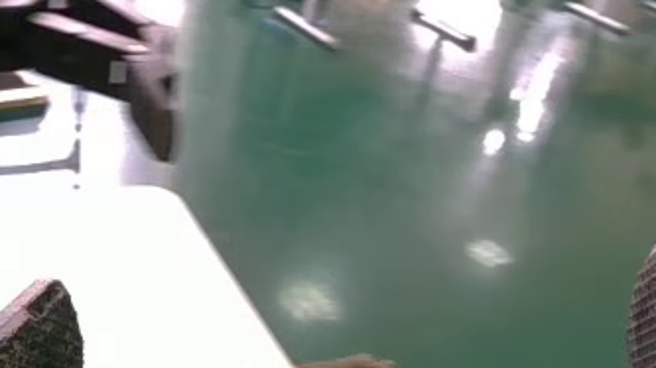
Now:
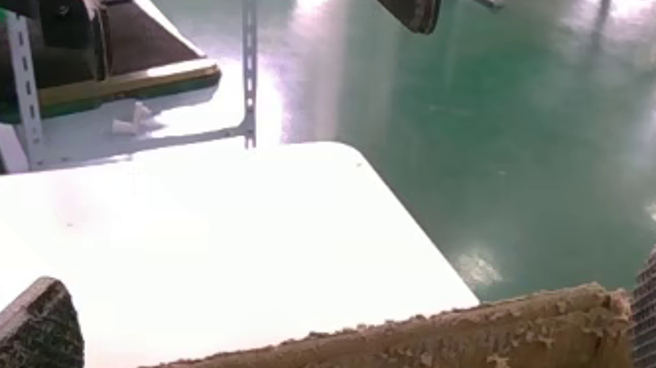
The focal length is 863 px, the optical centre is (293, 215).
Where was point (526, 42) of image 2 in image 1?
[361, 87]
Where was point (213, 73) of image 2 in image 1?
[42, 103]
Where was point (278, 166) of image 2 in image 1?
[99, 209]
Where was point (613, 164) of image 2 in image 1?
[434, 209]
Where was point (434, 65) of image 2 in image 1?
[272, 104]
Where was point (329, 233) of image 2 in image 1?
[142, 279]
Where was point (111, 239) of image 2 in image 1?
out of view
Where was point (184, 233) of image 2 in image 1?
out of view
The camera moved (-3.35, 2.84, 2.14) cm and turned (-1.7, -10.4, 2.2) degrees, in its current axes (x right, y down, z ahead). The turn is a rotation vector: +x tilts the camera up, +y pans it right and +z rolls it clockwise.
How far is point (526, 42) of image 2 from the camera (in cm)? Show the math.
In image 1: (361, 87)
Lens distortion: small
Without the rotation = (361, 87) rotated by (1.7, 10.4, -2.2) degrees = (518, 51)
Parallax in y = 51 − 42 = 9 px, too small to triangulate
Estimated depth ≈ 347.7 cm
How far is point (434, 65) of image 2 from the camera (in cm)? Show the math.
In image 1: (272, 104)
Lens distortion: small
Without the rotation = (272, 104) rotated by (1.7, 10.4, -2.2) degrees = (425, 74)
Parallax in x = 425 − 434 = -9 px, too small to triangulate
Estimated depth ≈ 325.4 cm
